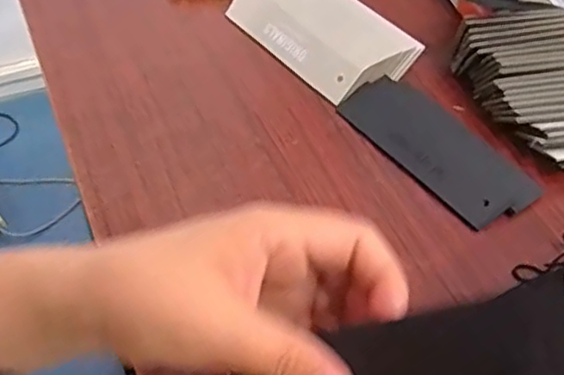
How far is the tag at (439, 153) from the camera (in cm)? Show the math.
Opposite edges: (358, 87), (516, 214)
Real size ≈ 13.3 cm
Size in the image = √((516 - 358)² + (214 - 87)²) = 203 px
Focal length ≈ 630 px
Depth = focal length × real size / size in the image = 630 × 13.3 / 203 = 41.3 cm
